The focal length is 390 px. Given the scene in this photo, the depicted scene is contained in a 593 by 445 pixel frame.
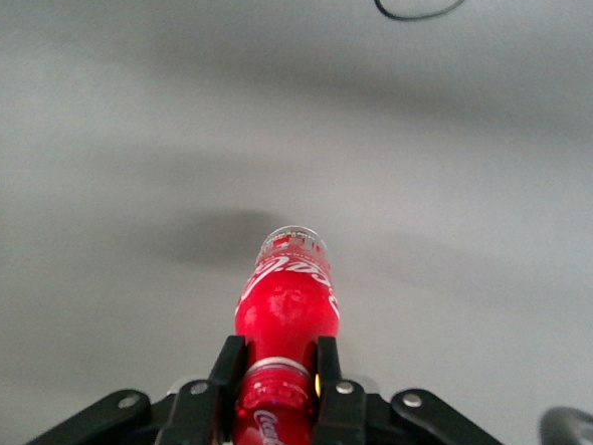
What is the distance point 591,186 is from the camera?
0.386 meters

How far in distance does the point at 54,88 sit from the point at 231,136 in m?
0.179

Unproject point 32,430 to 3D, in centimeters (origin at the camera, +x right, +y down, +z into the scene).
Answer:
(-33.6, 26.5, 49.0)

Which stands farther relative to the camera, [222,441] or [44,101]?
[44,101]

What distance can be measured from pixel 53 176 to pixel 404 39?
14.78 inches

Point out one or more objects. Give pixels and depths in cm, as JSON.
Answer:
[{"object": "bottle", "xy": [285, 306], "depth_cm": 16.7}]

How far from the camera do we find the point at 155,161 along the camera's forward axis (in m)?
0.394

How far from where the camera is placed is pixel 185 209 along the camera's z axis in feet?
1.333

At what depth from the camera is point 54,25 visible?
1.194 ft

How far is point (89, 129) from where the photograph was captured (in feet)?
1.273

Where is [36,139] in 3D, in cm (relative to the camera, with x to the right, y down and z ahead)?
(-26.4, -8.5, 39.2)

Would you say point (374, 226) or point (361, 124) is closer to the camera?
point (361, 124)

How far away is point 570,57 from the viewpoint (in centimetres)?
35.6

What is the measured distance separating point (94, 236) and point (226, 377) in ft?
1.167

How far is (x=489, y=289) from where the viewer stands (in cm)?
41.9

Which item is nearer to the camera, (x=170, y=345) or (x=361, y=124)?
(x=361, y=124)

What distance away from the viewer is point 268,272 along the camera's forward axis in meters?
0.195

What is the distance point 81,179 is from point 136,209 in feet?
0.206
